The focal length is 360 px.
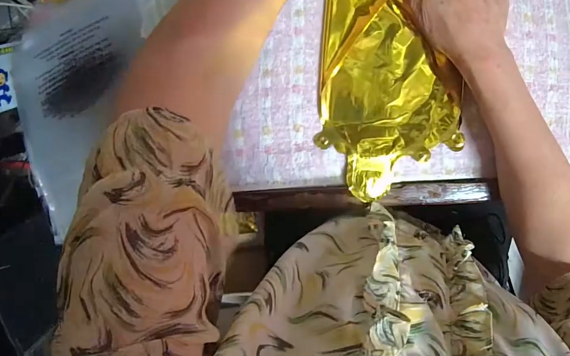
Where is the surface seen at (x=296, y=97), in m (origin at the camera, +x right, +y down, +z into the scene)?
(0.010, -0.075, 0.334)

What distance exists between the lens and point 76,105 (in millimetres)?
343

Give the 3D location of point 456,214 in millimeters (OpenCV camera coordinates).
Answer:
(216, 46, 418)

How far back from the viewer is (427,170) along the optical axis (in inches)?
12.85

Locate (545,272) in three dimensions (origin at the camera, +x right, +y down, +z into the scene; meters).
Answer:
(0.225, 0.082, 0.247)

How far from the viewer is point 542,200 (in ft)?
0.794

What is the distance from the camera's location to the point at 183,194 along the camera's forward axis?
0.180m

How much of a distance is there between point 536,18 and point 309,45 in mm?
236

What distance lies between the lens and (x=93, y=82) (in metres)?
0.336

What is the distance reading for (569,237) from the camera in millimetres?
227

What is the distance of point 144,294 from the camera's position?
0.498 ft

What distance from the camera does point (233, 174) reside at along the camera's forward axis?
0.352 m

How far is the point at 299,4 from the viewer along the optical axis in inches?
12.48

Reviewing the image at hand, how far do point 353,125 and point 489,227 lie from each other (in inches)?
9.20
